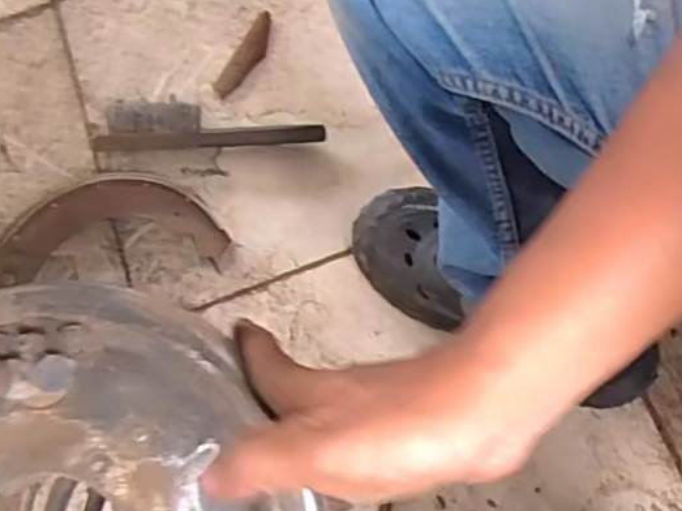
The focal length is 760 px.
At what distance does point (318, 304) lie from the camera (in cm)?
71.1

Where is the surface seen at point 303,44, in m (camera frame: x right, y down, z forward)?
(-0.040, -0.224, 0.796)

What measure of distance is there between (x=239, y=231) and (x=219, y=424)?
382 mm

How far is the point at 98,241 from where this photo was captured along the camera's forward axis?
0.747 metres

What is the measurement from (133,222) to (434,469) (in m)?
0.541

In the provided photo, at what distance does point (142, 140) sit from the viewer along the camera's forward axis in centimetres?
74.9

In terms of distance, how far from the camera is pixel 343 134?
0.760 metres

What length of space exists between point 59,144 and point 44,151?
16 mm

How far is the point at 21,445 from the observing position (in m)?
0.385

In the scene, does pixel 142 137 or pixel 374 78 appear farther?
pixel 142 137

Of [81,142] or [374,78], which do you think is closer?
[374,78]

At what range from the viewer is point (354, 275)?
711 mm

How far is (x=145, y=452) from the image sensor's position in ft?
1.231

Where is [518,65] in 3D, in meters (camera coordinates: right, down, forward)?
(0.089, -0.095, 0.370)

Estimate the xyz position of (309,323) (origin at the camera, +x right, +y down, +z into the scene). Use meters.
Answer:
(-0.029, 0.063, 0.707)

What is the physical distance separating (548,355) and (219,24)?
2.120 ft

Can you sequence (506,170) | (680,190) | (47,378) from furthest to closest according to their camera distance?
1. (506,170)
2. (47,378)
3. (680,190)

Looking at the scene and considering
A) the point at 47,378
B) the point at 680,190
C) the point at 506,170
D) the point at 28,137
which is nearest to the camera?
the point at 680,190

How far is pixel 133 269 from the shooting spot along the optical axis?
0.741 m

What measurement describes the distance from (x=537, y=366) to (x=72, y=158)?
0.630 m

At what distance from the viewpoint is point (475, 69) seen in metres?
0.380

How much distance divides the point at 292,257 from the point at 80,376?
0.357 m

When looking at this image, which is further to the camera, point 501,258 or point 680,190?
point 501,258
